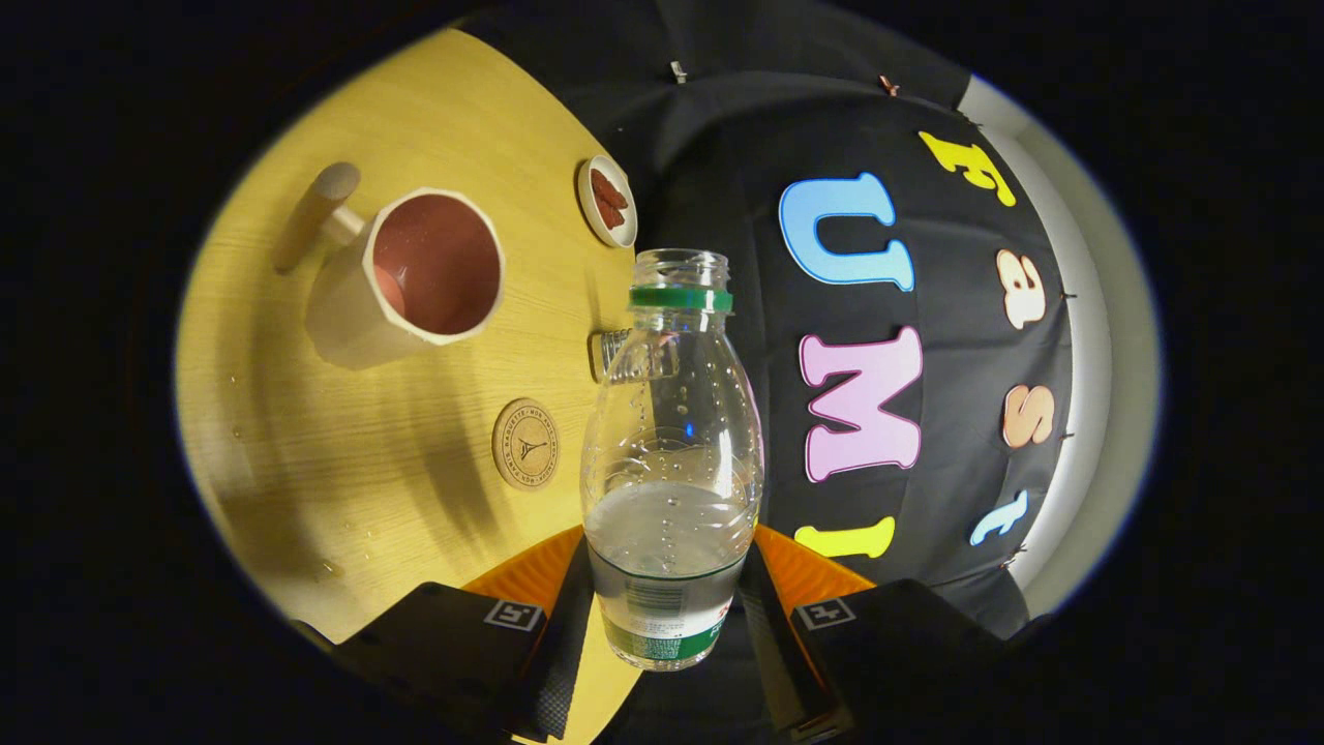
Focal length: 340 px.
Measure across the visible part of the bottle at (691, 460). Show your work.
Actual size ≈ 5.7 cm
Endpoints: (581, 460), (762, 460)
Apparent size = 762 - 581 = 181 px
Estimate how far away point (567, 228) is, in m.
0.47
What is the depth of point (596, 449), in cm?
10.0
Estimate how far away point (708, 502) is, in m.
0.09
